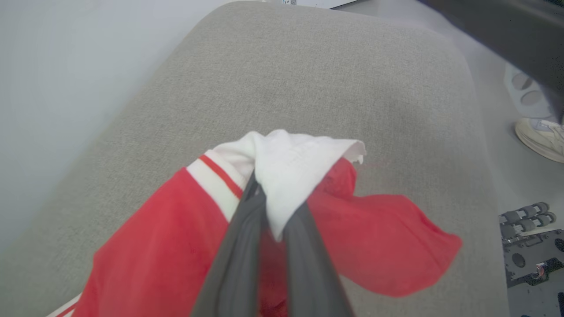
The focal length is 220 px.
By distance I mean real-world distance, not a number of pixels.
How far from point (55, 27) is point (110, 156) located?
25.1cm

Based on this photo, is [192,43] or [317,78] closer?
[317,78]

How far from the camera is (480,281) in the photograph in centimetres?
19.1

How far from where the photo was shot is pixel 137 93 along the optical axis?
339 millimetres

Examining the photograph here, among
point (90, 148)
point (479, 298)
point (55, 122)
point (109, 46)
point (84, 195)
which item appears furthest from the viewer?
point (109, 46)

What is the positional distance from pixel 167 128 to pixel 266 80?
5.94 inches

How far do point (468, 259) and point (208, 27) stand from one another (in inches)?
20.63

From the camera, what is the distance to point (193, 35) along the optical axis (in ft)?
1.351

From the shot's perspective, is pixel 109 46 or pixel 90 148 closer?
pixel 90 148

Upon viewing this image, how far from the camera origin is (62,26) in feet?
1.073

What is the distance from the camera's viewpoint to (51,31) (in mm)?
314

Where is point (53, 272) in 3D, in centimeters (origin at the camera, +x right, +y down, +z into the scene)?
(-22.1, 11.8, 19.7)

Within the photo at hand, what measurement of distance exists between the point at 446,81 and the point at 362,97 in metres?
0.143

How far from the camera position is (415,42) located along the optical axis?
36.3cm

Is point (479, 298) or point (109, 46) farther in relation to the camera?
point (109, 46)

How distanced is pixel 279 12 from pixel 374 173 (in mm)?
376

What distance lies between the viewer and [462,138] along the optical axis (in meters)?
0.269

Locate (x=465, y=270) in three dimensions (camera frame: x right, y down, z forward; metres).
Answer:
(0.176, 0.112, 0.195)

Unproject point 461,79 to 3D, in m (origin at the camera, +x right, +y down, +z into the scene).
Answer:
(0.282, -0.112, 0.322)

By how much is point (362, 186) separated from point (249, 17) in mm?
389

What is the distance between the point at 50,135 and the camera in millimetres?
349

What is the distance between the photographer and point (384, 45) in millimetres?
358

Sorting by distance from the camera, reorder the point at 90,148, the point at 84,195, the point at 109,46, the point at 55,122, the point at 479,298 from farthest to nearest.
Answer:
the point at 109,46 → the point at 55,122 → the point at 90,148 → the point at 84,195 → the point at 479,298
